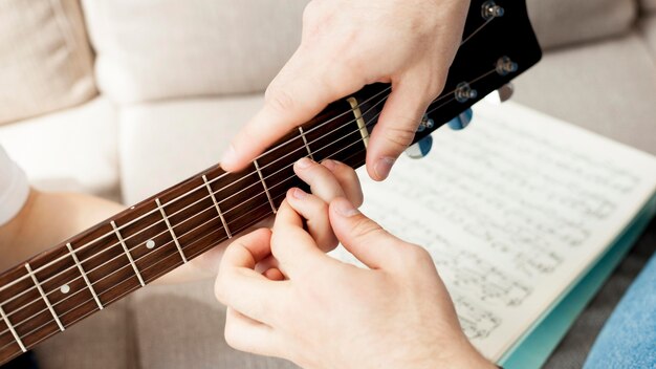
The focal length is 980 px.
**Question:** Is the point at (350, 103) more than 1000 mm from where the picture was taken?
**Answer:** No.

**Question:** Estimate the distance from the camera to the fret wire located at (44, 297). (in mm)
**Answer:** 624 mm.

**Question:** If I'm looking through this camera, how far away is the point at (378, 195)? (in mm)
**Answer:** 902 mm.

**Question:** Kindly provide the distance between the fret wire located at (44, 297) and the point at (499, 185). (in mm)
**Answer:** 447 mm.

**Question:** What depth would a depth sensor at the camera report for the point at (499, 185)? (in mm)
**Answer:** 907 mm.

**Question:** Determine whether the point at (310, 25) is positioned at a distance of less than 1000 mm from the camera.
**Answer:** Yes.

